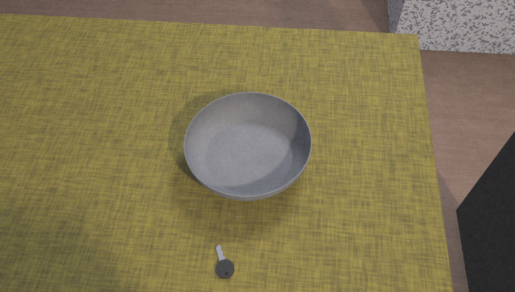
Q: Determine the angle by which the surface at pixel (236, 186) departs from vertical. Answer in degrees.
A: 90 deg
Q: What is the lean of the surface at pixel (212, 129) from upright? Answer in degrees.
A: 54 deg
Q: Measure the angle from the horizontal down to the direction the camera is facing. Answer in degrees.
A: 55 deg
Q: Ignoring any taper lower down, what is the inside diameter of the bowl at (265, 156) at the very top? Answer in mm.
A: 161 mm
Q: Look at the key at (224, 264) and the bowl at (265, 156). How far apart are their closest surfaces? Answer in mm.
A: 56 mm
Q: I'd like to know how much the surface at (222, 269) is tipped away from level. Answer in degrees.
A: 1 deg
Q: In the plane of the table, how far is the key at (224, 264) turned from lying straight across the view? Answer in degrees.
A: 54 deg
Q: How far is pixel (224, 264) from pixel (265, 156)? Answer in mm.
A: 155 mm
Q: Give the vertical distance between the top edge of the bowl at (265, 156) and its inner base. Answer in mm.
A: 34 mm
